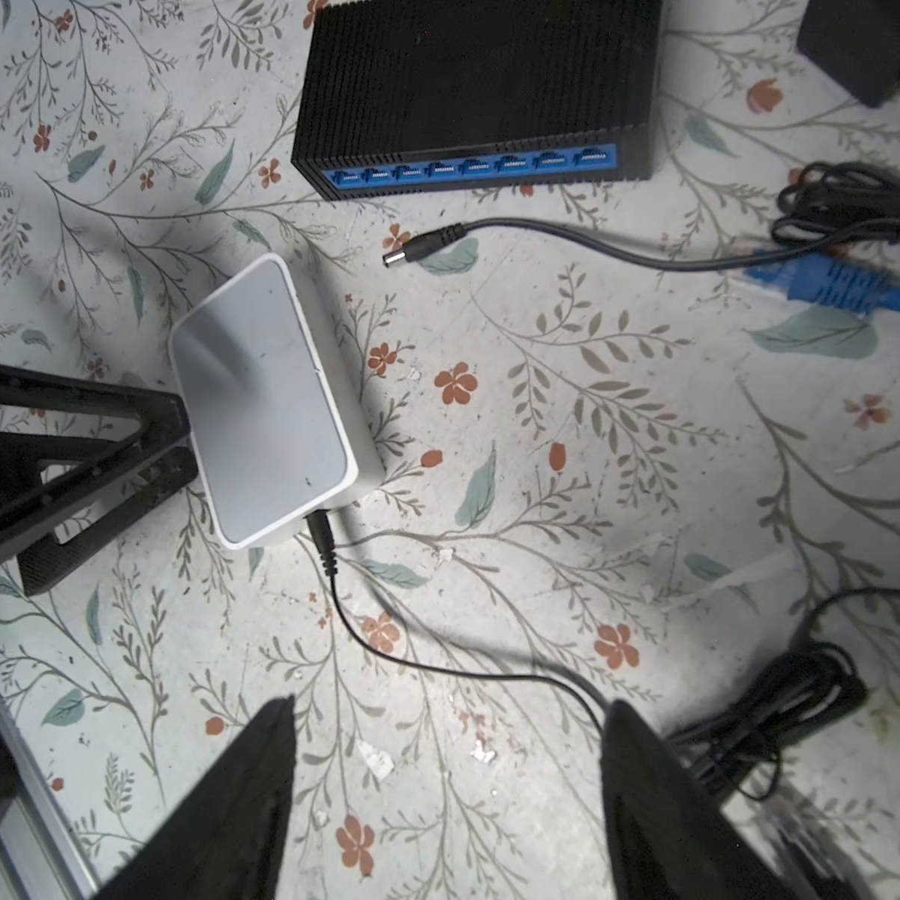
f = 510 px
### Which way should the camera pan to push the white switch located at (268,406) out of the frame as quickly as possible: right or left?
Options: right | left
right

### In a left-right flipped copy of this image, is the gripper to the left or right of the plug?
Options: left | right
left

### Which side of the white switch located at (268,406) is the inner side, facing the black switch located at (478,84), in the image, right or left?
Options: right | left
right

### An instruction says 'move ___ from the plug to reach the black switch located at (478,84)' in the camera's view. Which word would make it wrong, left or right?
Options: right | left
left

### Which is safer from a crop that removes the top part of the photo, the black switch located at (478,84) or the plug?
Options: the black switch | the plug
the plug

